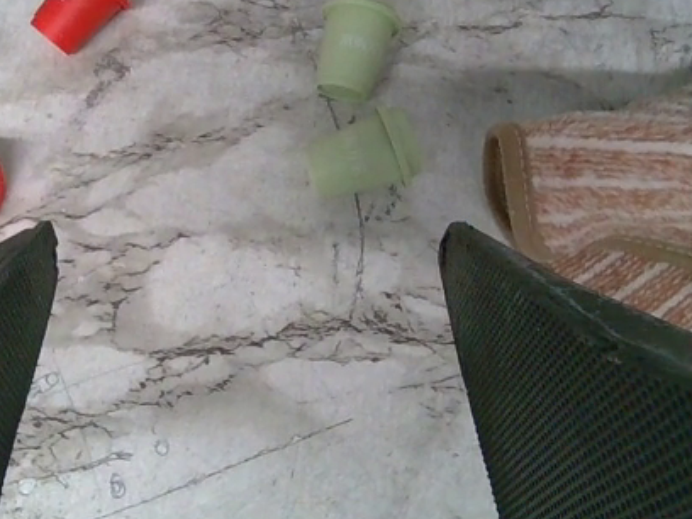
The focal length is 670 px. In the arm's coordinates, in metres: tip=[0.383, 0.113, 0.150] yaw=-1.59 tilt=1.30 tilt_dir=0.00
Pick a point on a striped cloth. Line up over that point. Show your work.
Striped cloth: pixel (611, 199)
Going straight down, the gripper lands at: (271, 346)
Offset right in the picture ~ 0.121 m
Offset up in the picture ~ 0.038 m
Picture right, in the arm's axes = (cos(yaw), sin(yaw)) = (cos(-1.59), sin(-1.59)) = (-0.019, -1.000)
Picture up, in the arm's axes = (-sin(yaw), cos(yaw)) = (1.000, -0.019)
Move = offset right * picture right + offset up * picture up = 0.121 * (-0.019, -1.000) + 0.038 * (1.000, -0.019) = (0.036, -0.122) m
Target = tip + move = (0.383, 0.113) + (0.036, -0.122) = (0.419, -0.009) m
Distance to move = sqrt(0.036**2 + (-0.122)**2) = 0.127 m
Already lined up (within 0.02 m)? 0.127 >= 0.02, so no
